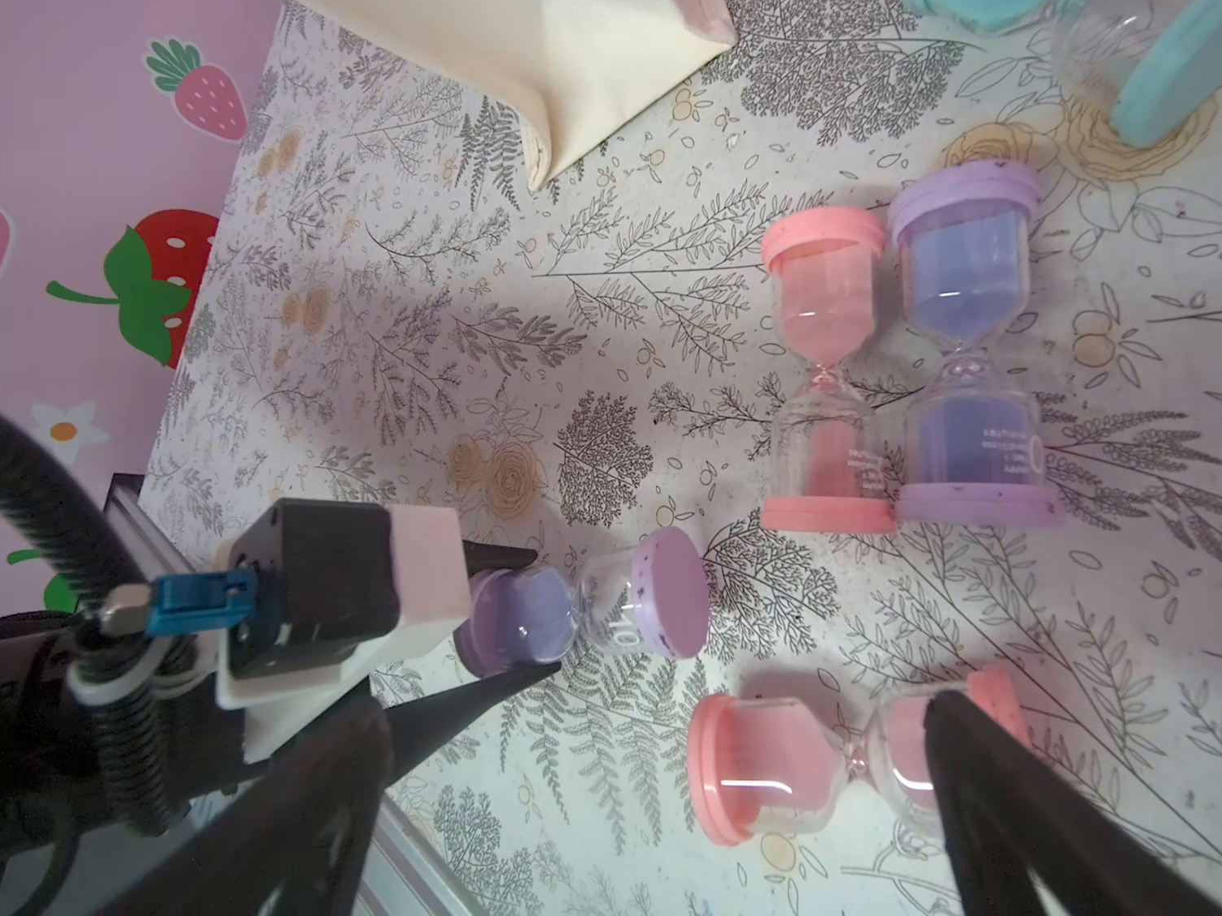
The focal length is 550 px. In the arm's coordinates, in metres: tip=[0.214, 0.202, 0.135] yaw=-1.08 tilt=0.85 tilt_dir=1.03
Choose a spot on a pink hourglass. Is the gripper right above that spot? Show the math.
Pink hourglass: pixel (794, 768)
Going straight down, the gripper lands at: (830, 644)
Error right in the picture: about -0.007 m
Error up in the picture: about -0.032 m
Picture right, in the arm's axes = (cos(yaw), sin(yaw)) = (cos(-1.08), sin(-1.08)) = (0.471, -0.882)
Picture up, in the arm's axes = (-sin(yaw), cos(yaw)) = (0.882, 0.471)
Move = error right * picture right + error up * picture up = -0.007 * (0.471, -0.882) + (-0.032) * (0.882, 0.471) = (-0.032, -0.009) m
Target = tip + move = (0.214, 0.202) + (-0.032, -0.009) = (0.182, 0.193) m
Length of the move = sqrt((-0.032)^2 + (-0.009)^2) = 0.033 m
Lined up (within 0.02 m)? 0.033 >= 0.02, so no
